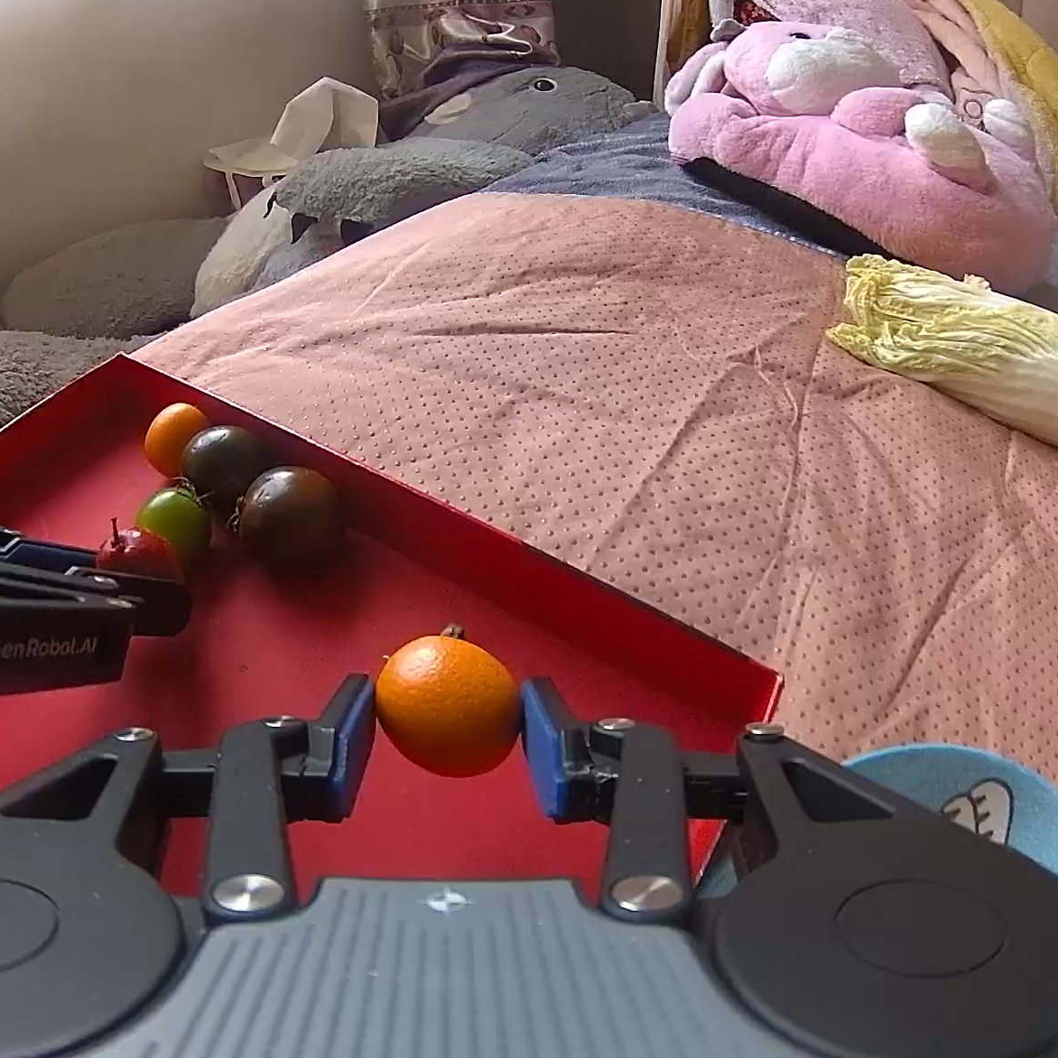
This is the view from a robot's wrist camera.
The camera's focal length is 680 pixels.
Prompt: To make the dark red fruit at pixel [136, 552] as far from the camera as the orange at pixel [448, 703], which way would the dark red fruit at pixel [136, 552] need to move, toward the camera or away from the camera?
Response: toward the camera

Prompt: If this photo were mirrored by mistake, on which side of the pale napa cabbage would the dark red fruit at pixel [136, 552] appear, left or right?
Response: right

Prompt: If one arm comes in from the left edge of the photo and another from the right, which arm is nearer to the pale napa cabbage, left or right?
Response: right

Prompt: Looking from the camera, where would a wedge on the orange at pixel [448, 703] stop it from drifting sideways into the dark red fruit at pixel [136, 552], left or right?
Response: left

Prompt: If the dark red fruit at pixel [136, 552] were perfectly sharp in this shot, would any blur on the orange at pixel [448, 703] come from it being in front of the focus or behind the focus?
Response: in front of the focus

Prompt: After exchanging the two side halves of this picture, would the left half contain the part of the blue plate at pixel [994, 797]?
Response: yes

